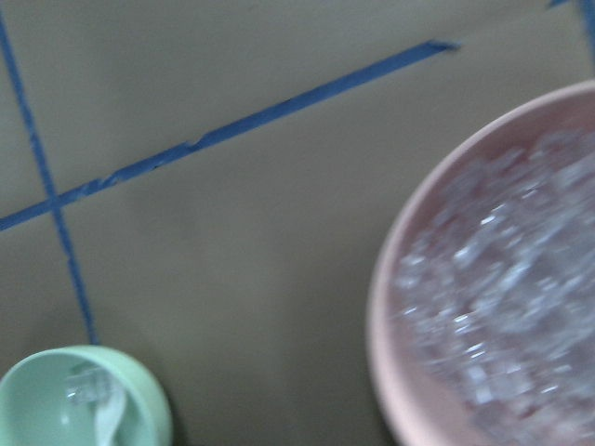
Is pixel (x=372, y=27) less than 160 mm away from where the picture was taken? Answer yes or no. No.
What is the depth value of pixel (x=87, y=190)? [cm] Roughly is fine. 35 cm.
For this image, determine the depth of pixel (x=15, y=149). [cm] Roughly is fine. 36 cm.
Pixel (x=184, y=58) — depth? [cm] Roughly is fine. 33 cm.
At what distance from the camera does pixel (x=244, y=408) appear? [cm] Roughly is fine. 33 cm.
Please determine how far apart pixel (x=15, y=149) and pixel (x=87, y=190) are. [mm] 78 mm.
